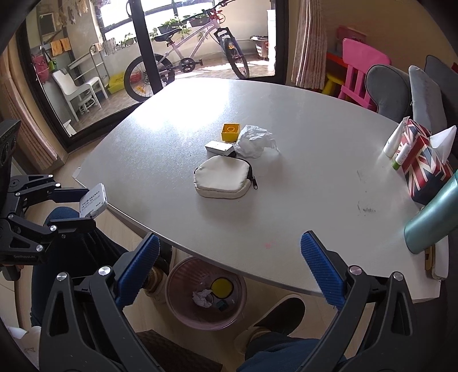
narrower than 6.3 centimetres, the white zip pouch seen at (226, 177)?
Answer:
No.
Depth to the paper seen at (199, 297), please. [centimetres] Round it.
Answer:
50 centimetres.
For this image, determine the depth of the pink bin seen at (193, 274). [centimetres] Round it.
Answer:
50 centimetres.
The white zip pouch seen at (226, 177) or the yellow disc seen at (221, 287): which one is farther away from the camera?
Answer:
The yellow disc.
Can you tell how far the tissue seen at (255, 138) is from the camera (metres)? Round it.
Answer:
0.28 metres.
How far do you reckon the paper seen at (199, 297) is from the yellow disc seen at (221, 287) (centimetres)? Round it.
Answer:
9 centimetres.
